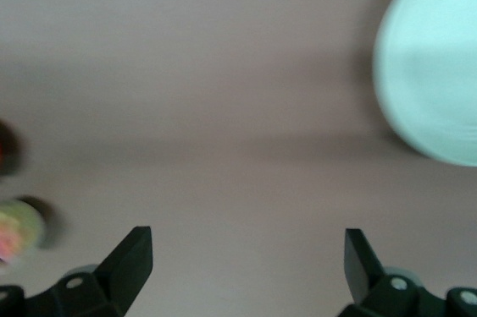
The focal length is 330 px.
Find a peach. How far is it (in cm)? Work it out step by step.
Position in the image: (18, 229)
Edge pixels: (22, 201), (22, 256)
Size in pixels = 256 - 201 = 55 px
Real size ≈ 6.7 cm
Distance = focal length * real size / size in pixels = 330 * 6.7 / 55 = 40.2 cm
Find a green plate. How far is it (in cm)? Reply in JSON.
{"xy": [467, 48], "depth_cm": 32.0}
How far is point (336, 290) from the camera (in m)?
0.423
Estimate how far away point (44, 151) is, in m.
0.389
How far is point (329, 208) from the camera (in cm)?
38.8
